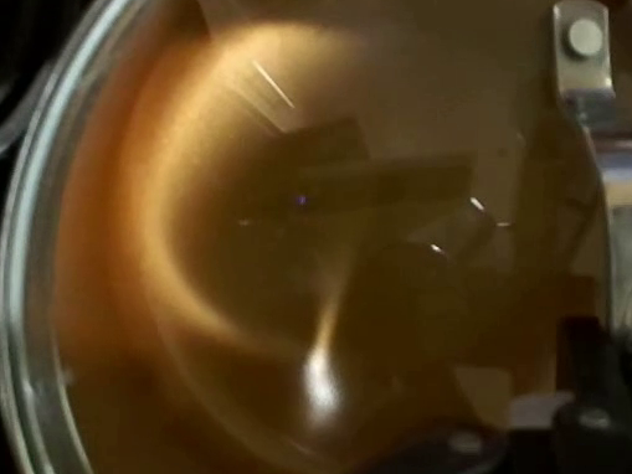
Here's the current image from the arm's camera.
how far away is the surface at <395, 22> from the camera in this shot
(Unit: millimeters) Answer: 222
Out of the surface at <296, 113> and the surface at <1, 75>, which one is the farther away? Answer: surface at <1, 75>
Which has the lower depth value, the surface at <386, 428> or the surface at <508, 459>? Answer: surface at <508, 459>
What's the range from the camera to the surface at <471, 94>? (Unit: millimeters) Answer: 222
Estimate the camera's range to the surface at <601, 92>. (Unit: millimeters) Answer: 181
